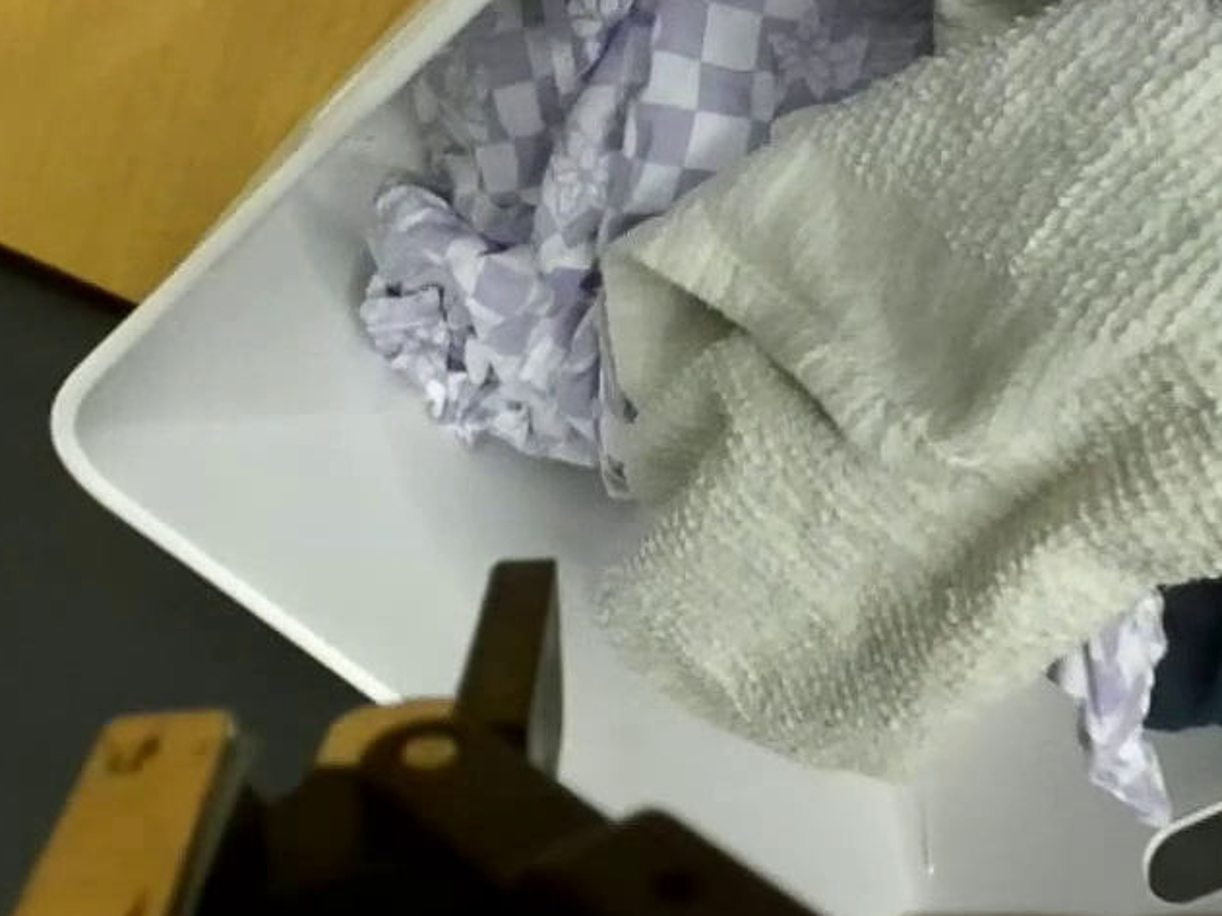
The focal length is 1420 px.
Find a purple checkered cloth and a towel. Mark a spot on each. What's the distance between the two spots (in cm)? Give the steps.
Purple checkered cloth: at (618, 80), depth ≈ 36.0 cm
Towel: at (1015, 328), depth ≈ 28.9 cm
Gap across the image ≈ 11.0 cm
Depth gap = 36.0 - 28.9 = 7.1 cm
Distance = sqrt(gap across the image^2 + depth gap^2) = sqrt(11.0^2 + 7.1^2) = 13.1 cm
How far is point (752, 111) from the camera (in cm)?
35.5
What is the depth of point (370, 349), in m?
0.46
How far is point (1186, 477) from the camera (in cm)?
27.7
